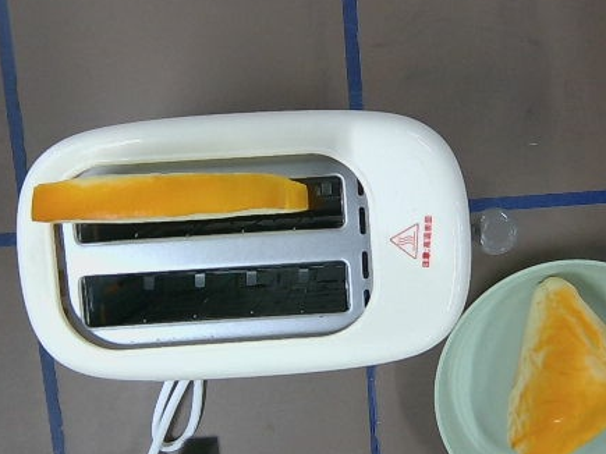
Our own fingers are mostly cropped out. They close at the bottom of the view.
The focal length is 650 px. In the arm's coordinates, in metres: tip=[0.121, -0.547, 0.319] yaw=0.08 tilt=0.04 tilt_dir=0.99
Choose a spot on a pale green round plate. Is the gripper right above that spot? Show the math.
Pale green round plate: pixel (478, 362)
Spot straight below the gripper: (383, 305)
Error right in the picture ≈ 0.078 m
Error up in the picture ≈ -0.085 m
Picture right, in the arm's axes = (cos(yaw), sin(yaw)) = (cos(0.08), sin(0.08)) = (0.997, 0.080)
Picture up, in the arm's axes = (-sin(yaw), cos(yaw)) = (-0.080, 0.997)
Move = error right * picture right + error up * picture up = 0.078 * (0.997, 0.080) + (-0.085) * (-0.080, 0.997) = (0.085, -0.079) m
Goal = tip + move = (0.121, -0.547) + (0.085, -0.079) = (0.206, -0.626) m
Distance to move = sqrt(0.085^2 + (-0.079)^2) = 0.116 m
Lined up (within 0.02 m)? 0.116 >= 0.02, so no
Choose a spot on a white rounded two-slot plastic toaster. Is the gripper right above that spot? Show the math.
White rounded two-slot plastic toaster: pixel (351, 282)
Spot straight below the gripper: (383, 305)
Error right in the picture ≈ -0.015 m
Error up in the picture ≈ 0.011 m
Picture right, in the arm's axes = (cos(yaw), sin(yaw)) = (cos(0.08), sin(0.08)) = (0.997, 0.080)
Picture up, in the arm's axes = (-sin(yaw), cos(yaw)) = (-0.080, 0.997)
Move = error right * picture right + error up * picture up = -0.015 * (0.997, 0.080) + 0.011 * (-0.080, 0.997) = (-0.016, 0.010) m
Goal = tip + move = (0.121, -0.547) + (-0.016, 0.010) = (0.105, -0.537) m
Distance to move = sqrt((-0.016)^2 + 0.010^2) = 0.019 m
Lined up (within 0.02 m)? 0.019 < 0.02, so yes
